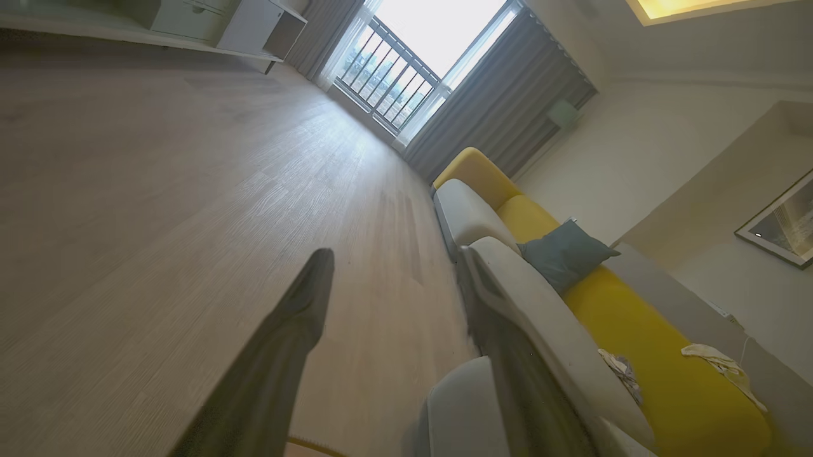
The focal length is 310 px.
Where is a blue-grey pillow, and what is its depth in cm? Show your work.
Position in the image: (566, 254)
Edges: (554, 230), (586, 275)
Size in pixels = sqrt((586 - 554)**2 + (275 - 230)**2) = 55 px
Actual size ~ 34.8 cm
Distance from the camera = focal length * actual size / size in pixels = 310 * 34.8 / 55 = 196.1 cm
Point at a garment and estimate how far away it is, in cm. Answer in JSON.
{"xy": [701, 351], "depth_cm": 124.8}
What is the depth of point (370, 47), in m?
3.298
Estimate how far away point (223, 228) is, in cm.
88.8
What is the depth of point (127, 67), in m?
1.130
